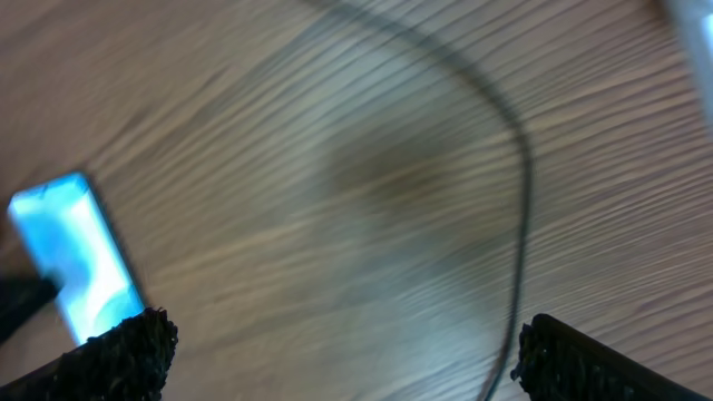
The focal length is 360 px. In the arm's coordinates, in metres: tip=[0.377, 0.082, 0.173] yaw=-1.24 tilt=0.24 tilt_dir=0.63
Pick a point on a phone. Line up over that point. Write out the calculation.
Phone: pixel (58, 218)
Going straight down, the gripper lands at: (371, 197)
Gap right in the image ~ -0.253 m
Gap up in the image ~ -0.022 m
Image right, in the arm's axes = (cos(yaw), sin(yaw)) = (cos(-1.24), sin(-1.24)) = (0.325, -0.946)
Image up, in the arm's axes = (-sin(yaw), cos(yaw)) = (0.946, 0.325)
Move = gap right * image right + gap up * image up = -0.253 * (0.325, -0.946) + (-0.022) * (0.946, 0.325) = (-0.103, 0.232) m
Target = tip + move = (0.377, 0.082) + (-0.103, 0.232) = (0.274, 0.314) m
Length of the move = sqrt((-0.103)**2 + 0.232**2) = 0.254 m
Lined up to begin with (within 0.02 m)? 0.254 >= 0.02, so no
